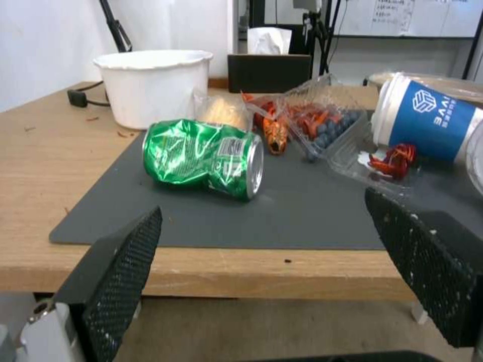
depth of the blue paper cup at (415, 114) 0.335 m
hey which is further back, the can at (186, 152) or the large white bowl the large white bowl
Okay, and how long is the can at (186, 152)? 0.145 m
